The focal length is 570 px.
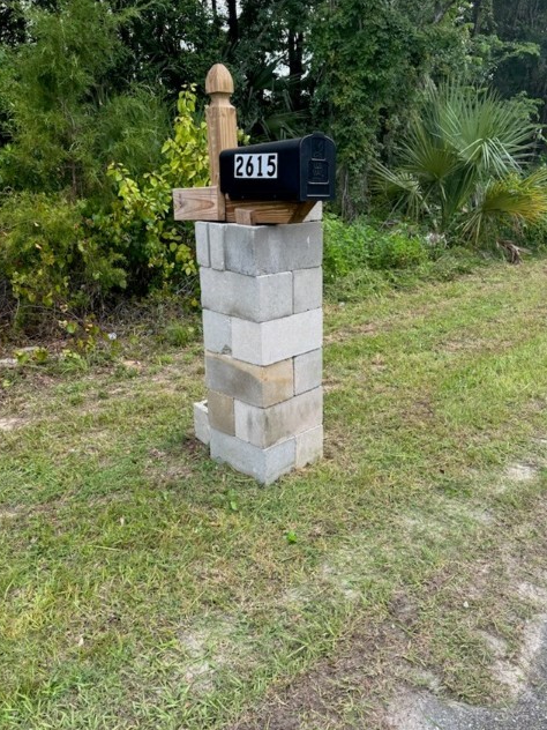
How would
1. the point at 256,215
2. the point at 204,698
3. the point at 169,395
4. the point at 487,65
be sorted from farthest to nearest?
the point at 487,65 → the point at 169,395 → the point at 256,215 → the point at 204,698

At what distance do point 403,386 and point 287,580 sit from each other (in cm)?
169

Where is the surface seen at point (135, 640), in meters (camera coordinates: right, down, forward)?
(-0.37, 0.74, 1.58)

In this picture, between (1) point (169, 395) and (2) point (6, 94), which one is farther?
(2) point (6, 94)

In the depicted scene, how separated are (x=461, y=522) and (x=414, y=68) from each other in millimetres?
6247

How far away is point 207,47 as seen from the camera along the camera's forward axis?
730 cm

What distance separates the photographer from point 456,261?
6.15 metres

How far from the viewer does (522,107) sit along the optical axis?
23.1 feet

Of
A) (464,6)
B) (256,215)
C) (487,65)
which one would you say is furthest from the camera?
(487,65)

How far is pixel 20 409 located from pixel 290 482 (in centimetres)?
161

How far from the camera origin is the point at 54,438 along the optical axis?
2732mm

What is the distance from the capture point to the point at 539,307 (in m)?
4.76

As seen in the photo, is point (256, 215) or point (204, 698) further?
point (256, 215)

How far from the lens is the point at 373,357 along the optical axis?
3.72 meters

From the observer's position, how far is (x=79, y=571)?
1841 millimetres

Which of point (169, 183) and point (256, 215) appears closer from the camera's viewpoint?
point (256, 215)

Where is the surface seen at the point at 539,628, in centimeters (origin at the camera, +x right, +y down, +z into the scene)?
(75, 74, 160)

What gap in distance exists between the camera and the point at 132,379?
3.45 metres

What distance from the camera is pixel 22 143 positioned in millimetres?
3829

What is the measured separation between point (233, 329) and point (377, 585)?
1.05 metres

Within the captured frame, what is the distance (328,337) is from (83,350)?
5.50 ft

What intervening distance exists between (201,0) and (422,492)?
304 inches

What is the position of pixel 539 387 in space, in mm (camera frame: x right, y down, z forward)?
(1490, 125, 3139)
